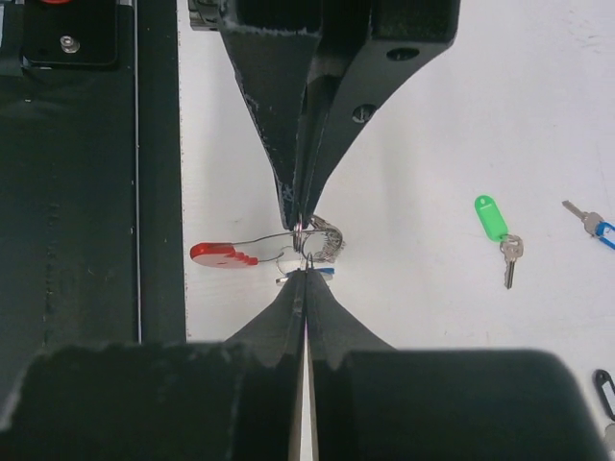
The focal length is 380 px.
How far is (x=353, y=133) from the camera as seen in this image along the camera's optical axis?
131 mm

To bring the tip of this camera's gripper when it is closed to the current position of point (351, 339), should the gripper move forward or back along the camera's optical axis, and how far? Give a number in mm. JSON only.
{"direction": "back", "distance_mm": 67}

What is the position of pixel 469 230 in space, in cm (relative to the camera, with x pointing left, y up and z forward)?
(-15.6, 0.4, 36.3)

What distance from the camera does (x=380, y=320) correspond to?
32.9cm

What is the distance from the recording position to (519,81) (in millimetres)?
410

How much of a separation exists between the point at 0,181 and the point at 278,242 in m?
0.217

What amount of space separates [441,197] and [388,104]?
106 millimetres

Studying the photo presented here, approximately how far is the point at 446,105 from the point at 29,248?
394 millimetres

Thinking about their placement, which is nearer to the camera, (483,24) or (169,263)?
(169,263)

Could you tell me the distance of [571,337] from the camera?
365mm

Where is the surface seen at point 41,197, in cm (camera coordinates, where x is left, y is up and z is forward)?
(20.6, 2.9, 28.6)

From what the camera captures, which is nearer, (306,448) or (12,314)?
(306,448)

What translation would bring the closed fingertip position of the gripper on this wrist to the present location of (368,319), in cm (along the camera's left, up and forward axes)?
(-5.4, -5.5, 17.7)

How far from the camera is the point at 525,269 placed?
368 mm

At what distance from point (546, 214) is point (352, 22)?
380 mm

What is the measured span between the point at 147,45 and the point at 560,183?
433 mm

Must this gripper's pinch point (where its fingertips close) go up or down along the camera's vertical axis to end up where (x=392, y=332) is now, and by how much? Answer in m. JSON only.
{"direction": "down", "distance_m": 0.068}

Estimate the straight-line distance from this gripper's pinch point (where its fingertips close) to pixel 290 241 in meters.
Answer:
0.176

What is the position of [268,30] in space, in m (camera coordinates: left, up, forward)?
(0.008, 0.043, 0.079)

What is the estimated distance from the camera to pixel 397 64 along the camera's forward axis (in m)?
0.097

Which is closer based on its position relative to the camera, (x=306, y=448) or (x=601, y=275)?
(x=306, y=448)

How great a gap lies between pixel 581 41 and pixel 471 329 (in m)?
0.373

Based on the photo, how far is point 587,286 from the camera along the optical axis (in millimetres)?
379

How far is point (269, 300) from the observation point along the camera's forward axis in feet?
1.025

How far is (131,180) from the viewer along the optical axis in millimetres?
305

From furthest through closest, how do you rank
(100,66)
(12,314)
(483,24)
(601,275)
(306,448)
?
(483,24), (601,275), (100,66), (12,314), (306,448)

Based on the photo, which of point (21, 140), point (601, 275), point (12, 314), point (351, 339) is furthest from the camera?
point (601, 275)
